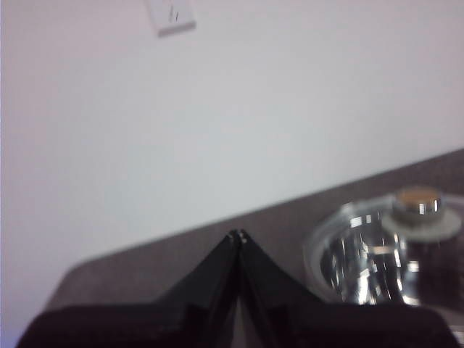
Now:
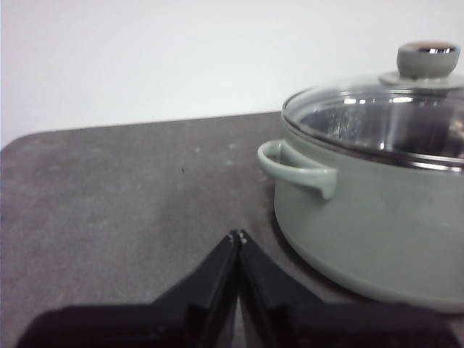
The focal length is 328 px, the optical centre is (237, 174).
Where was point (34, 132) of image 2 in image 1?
[82, 260]
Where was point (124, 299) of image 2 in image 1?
out of view
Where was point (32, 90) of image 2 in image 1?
[77, 226]
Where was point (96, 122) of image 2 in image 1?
[134, 241]
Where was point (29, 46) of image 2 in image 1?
[71, 190]
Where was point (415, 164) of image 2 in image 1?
hidden
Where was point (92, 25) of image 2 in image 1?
[122, 162]
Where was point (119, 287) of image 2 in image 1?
out of view
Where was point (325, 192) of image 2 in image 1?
out of view
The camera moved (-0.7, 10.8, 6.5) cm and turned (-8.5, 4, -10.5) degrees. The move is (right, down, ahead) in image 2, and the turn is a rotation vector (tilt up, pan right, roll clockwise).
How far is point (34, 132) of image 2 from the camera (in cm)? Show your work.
In image 1: (82, 260)
Lens distortion: small
Without the rotation = (82, 260) rotated by (8.5, -4, 10.5) degrees = (48, 180)
Shift in y = 180 − 132 = 48 px
Pixels from centre = 180 − 174 = 6 px
Depth = (focal length × move down − pixels from centre × move ahead) ÷ shift = (328 × 10.8 − 6 × 6.5) ÷ 48 = (3542.4 − 39) ÷ 48 = 3503.4 ÷ 48 = 73.0 cm
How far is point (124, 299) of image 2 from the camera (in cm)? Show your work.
In image 1: out of view, so can't triangulate
Depth by eye ≈ 29.4 cm
